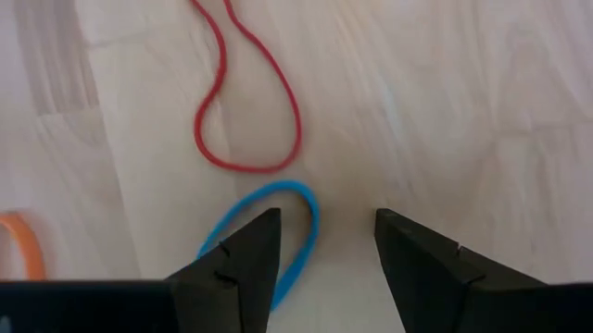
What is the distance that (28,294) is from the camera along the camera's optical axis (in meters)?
0.035

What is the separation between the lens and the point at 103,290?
35mm

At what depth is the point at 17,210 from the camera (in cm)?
12.2

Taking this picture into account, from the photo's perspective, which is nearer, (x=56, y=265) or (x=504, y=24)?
(x=504, y=24)

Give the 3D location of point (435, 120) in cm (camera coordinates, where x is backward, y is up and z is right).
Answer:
(-10.1, 1.6, 4.6)

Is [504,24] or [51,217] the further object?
[51,217]

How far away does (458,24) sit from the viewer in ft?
0.322

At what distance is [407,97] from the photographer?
102 millimetres

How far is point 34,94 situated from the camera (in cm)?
11.7

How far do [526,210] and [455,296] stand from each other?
0.060 m

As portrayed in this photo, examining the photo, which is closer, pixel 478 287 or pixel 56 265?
pixel 478 287

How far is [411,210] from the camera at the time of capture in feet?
0.341

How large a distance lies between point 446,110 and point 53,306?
0.108 meters

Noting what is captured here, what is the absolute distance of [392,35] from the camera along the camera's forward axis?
3.96 inches

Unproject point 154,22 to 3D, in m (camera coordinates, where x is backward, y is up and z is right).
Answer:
(-0.110, 0.054, -0.053)

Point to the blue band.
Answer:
(313, 220)

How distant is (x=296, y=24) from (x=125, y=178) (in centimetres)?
8.6

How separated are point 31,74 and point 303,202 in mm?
117
